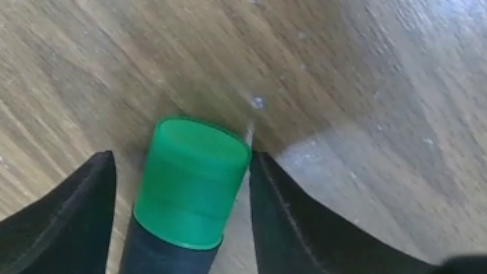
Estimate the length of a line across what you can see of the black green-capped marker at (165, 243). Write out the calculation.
Real span: about 2.4 cm
Edges: (129, 231), (211, 258)
Span in pixels = sqrt((211 - 129)^2 + (258 - 231)^2) = 86 px
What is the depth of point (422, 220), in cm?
15.5
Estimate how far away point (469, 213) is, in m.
0.152
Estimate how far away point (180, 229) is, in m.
0.144
